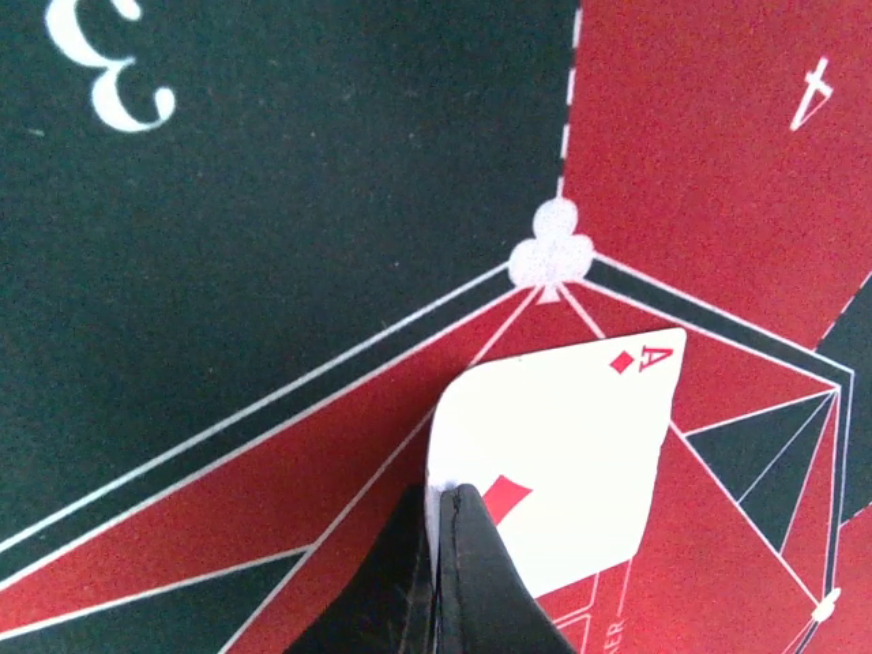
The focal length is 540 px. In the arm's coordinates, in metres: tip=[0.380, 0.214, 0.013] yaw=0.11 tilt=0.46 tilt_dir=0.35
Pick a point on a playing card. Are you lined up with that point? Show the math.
Playing card: pixel (555, 432)
Going straight down, the gripper lands at: (441, 503)
Gap right in the image: about 0.023 m
Gap up in the image: about 0.009 m
Image right, in the arm's axes = (cos(yaw), sin(yaw)) = (cos(0.11), sin(0.11)) = (0.994, 0.110)
Image up, in the arm's axes = (-sin(yaw), cos(yaw)) = (-0.110, 0.994)
Move = gap right * image right + gap up * image up = 0.023 * (0.994, 0.110) + 0.009 * (-0.110, 0.994) = (0.022, 0.011) m
Target = tip + move = (0.380, 0.214) + (0.022, 0.011) = (0.402, 0.225) m
Distance to move = sqrt(0.022^2 + 0.011^2) = 0.025 m
Lined up (within 0.02 m)? 0.025 >= 0.02, so no
